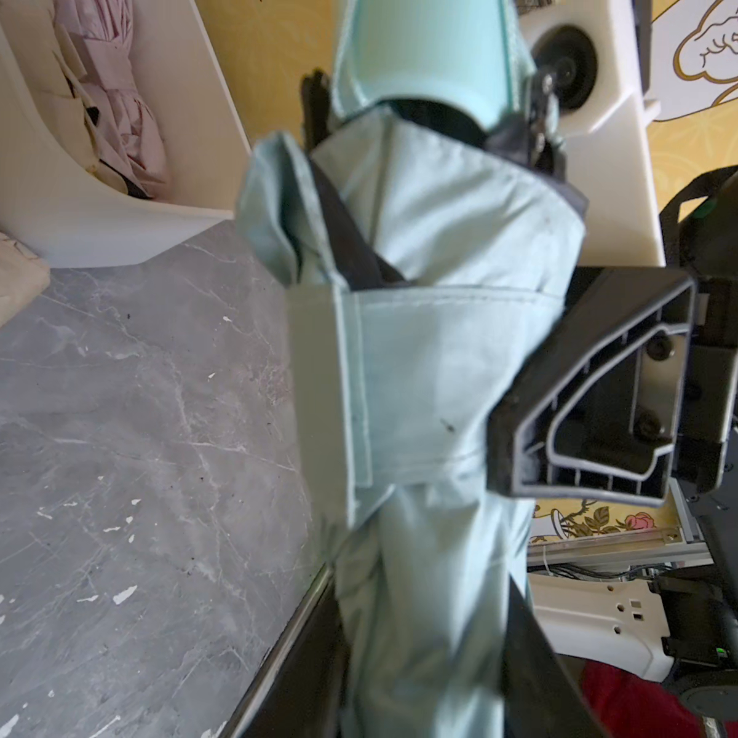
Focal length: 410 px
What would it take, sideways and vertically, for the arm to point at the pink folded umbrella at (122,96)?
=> Left by 9.1 in; up by 4.5 in
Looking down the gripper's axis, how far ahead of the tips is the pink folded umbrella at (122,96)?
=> 12.4 in
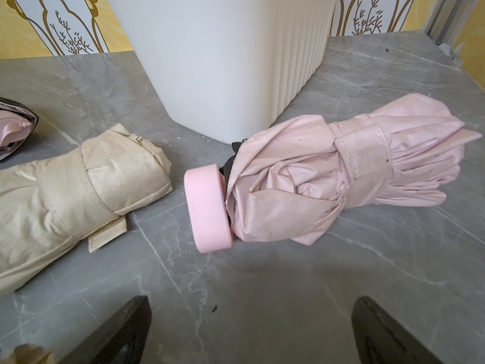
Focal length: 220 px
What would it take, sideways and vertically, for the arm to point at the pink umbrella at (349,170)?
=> Right by 2.5 in; up by 1.3 in
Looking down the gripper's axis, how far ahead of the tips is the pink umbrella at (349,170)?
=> 2.5 in
